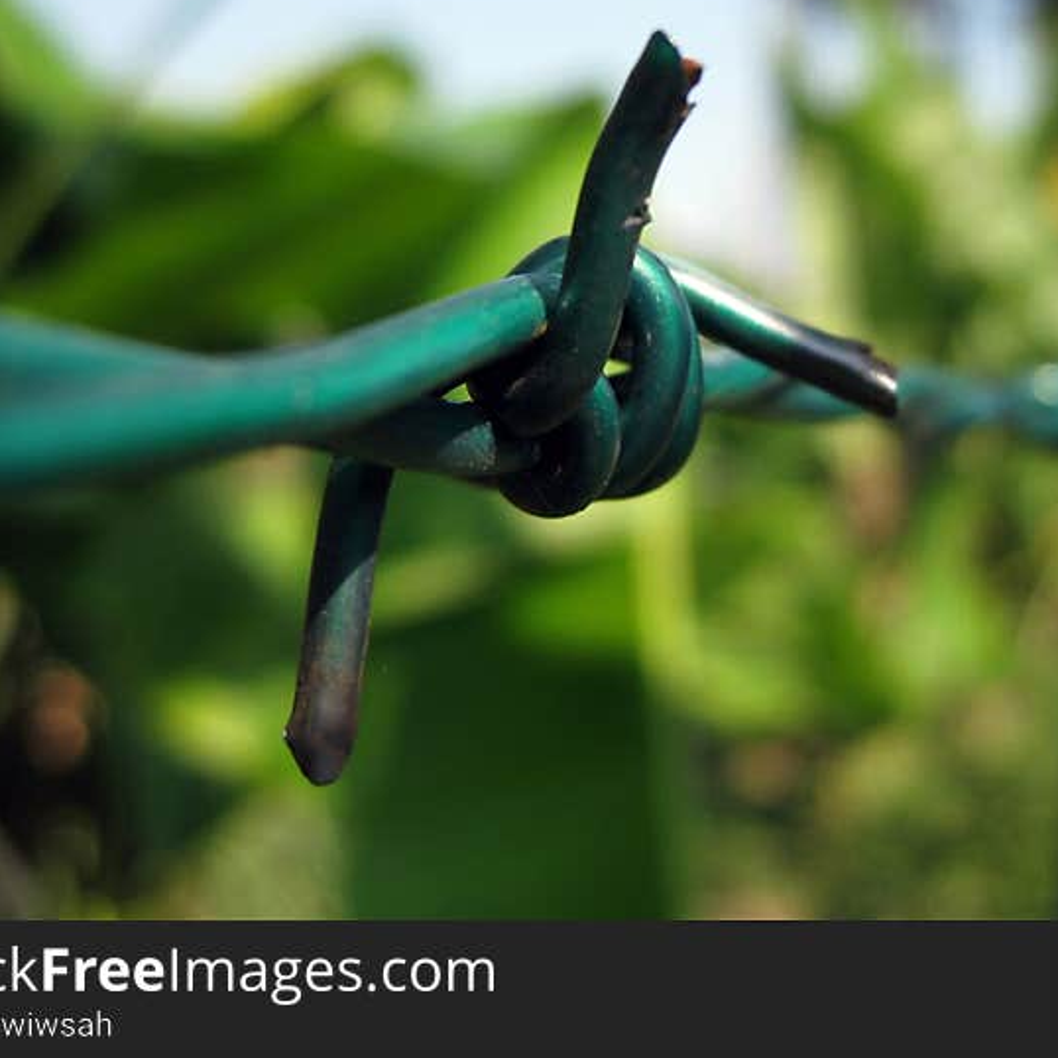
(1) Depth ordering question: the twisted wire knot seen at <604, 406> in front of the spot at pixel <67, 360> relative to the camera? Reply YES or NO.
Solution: NO.
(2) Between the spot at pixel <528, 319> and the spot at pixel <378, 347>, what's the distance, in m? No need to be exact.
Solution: 0.01
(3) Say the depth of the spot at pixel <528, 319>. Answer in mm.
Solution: 102
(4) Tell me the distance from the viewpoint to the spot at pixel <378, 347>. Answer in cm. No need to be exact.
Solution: 10
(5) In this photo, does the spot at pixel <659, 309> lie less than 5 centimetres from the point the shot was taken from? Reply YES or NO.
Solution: NO.
